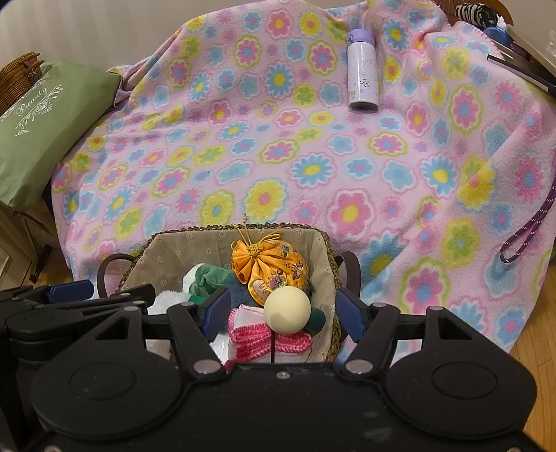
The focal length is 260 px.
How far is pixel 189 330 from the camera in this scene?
6.8 cm

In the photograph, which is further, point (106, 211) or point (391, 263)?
point (106, 211)

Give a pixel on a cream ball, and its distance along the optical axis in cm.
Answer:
[286, 309], 18.6 cm

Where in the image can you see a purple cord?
(525, 233)

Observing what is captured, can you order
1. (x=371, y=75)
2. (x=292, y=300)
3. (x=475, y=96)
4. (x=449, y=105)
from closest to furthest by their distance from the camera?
1. (x=292, y=300)
2. (x=475, y=96)
3. (x=449, y=105)
4. (x=371, y=75)

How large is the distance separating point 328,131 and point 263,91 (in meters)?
0.192

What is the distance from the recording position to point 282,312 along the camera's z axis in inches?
7.33

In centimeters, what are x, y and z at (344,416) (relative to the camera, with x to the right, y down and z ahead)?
(1.2, 3.7, 4.0)

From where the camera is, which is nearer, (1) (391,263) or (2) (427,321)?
(2) (427,321)

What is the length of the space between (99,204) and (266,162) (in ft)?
1.085

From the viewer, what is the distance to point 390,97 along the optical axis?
0.447 meters

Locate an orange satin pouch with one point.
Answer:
(268, 268)

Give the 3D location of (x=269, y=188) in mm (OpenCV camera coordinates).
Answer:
(-20, -54, 344)

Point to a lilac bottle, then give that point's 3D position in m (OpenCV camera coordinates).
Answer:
(362, 77), at (0.157, -0.304, 0.439)

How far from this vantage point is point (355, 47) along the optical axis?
435 millimetres

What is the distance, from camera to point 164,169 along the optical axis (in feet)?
1.429

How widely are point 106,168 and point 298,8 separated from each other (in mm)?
551

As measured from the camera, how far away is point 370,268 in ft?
0.946

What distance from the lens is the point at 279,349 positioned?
21.5 centimetres

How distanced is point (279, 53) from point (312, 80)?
95mm

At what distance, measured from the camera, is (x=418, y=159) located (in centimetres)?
35.1
